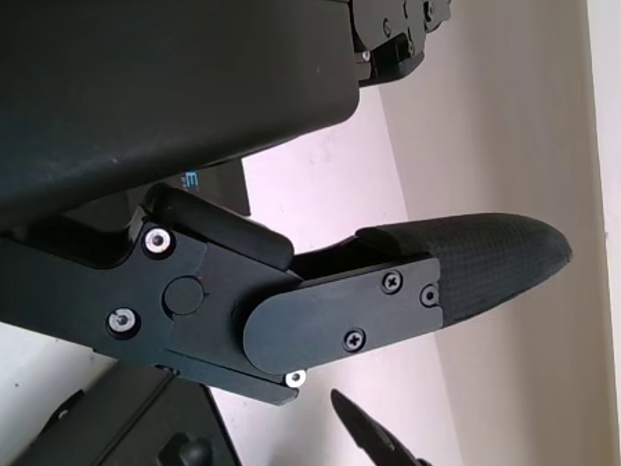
From the camera, how far is point (53, 401) in centimetres?
17.9 cm
Quick one: point (141, 378) or point (585, 246), which is farther out from the camera?
point (585, 246)
what depth is point (100, 407) at
In centimetres, please.
17.6 cm
